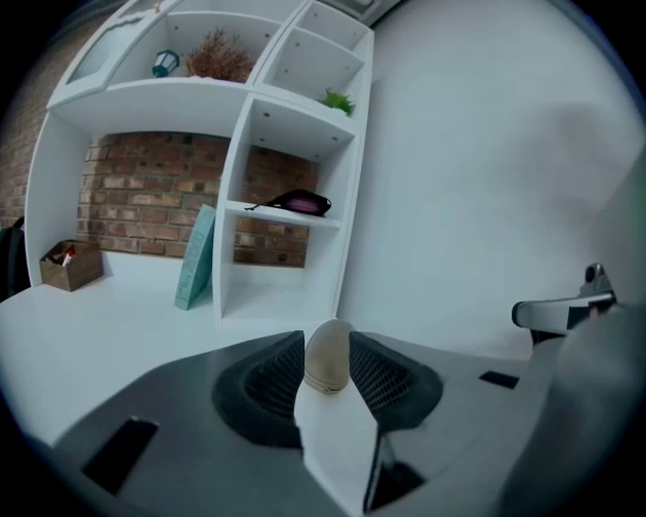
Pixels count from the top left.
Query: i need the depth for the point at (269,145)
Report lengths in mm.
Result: The depth of the point at (269,145) is 418 mm.
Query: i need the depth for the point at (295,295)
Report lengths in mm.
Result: The depth of the point at (295,295) is 482 mm.
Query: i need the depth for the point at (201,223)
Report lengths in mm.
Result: The depth of the point at (201,223) is 273 mm.
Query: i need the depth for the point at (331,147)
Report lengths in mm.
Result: The depth of the point at (331,147) is 403 mm.
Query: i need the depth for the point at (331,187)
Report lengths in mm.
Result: The depth of the point at (331,187) is 428 mm.
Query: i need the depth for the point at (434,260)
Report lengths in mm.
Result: The depth of the point at (434,260) is 360 mm.
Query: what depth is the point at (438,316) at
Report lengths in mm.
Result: From the lens, the point at (438,316) is about 333 mm away.
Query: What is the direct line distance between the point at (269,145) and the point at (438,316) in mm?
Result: The distance separating the point at (269,145) and the point at (438,316) is roughly 705 mm.
